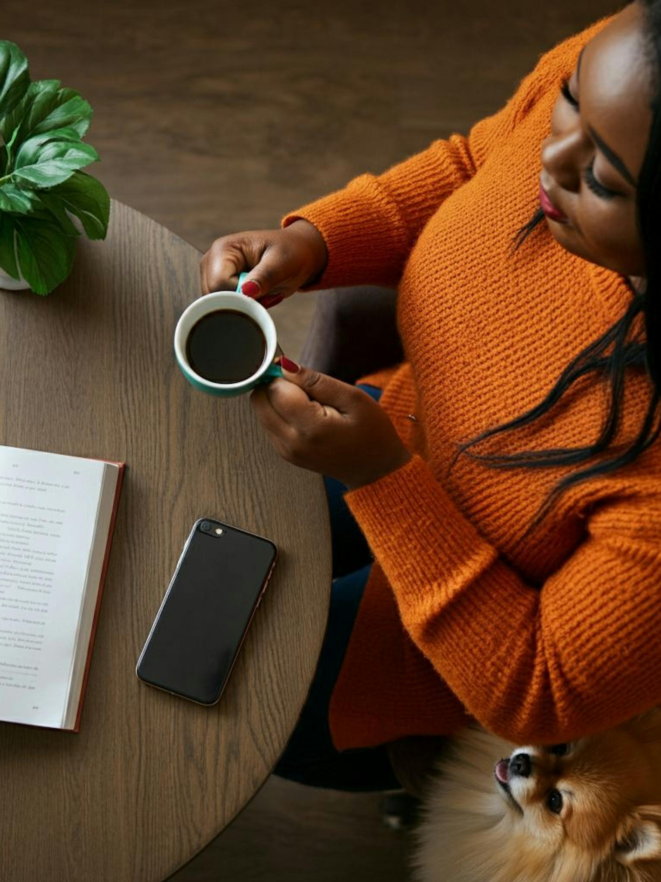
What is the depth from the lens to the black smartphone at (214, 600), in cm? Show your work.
Edge pixels: (240, 529), (173, 694)
Physical span parallel to the image plane ≈ 20.3 cm
Span in pixels = √((240 - 173)² + (694 - 529)²) = 178 px
Focal length ≈ 820 px
Distance = focal length · physical span / span in pixels = 820 · 20.3 / 178 = 93.5 cm
